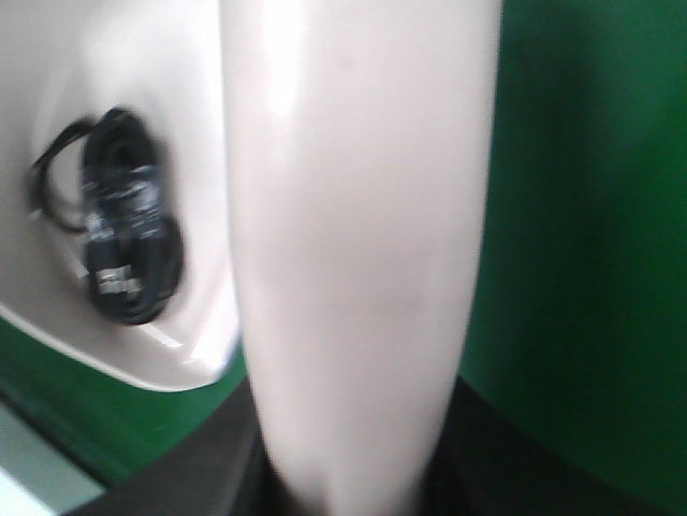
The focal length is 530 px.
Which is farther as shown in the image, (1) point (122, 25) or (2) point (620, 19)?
(1) point (122, 25)

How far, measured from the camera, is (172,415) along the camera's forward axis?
0.313 m

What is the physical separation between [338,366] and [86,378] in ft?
0.979

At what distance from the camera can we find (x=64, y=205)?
304 millimetres

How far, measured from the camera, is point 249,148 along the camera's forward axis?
7.0 cm

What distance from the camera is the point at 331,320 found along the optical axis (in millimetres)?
73

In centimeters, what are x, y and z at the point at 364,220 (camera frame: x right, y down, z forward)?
(0.3, -0.2, 7.0)

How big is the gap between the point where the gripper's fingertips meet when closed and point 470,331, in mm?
169

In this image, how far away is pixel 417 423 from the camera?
0.079 metres

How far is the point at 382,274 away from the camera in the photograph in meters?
0.072

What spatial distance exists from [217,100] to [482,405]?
219 mm

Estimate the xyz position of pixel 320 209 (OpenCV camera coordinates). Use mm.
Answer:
(-3, -4, 70)

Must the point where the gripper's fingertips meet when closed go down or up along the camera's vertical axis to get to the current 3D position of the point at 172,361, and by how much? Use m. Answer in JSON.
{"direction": "down", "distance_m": 0.036}

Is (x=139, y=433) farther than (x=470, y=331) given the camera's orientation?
Yes

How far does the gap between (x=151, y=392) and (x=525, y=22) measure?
0.930 feet

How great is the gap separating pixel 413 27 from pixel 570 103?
8.48 inches

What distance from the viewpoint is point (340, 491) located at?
0.255 feet

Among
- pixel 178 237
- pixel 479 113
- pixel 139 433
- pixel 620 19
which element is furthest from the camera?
pixel 139 433

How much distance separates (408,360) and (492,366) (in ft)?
0.698

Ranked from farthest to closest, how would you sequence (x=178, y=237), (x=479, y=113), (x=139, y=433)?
(x=139, y=433)
(x=178, y=237)
(x=479, y=113)

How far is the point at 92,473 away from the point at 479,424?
0.997 ft

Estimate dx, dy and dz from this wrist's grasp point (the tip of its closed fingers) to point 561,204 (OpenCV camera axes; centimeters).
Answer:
(10.6, -4.6, 13.8)

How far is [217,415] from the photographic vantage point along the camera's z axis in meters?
0.084

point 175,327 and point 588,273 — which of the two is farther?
point 175,327

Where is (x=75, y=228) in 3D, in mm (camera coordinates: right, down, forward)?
(-153, -6, 305)

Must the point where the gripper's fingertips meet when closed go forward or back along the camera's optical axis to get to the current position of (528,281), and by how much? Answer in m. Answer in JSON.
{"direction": "forward", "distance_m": 0.145}

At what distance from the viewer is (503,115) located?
10.23 inches
